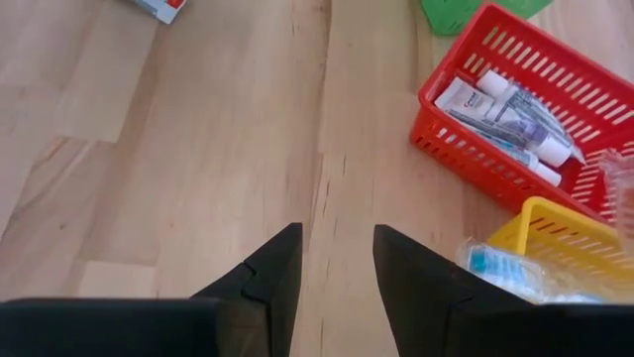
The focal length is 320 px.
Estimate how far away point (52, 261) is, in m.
0.190
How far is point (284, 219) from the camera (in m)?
0.216
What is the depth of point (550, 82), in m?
0.241
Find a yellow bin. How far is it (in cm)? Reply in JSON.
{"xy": [551, 234], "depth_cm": 19.1}
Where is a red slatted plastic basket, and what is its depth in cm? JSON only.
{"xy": [502, 45], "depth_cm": 24.2}
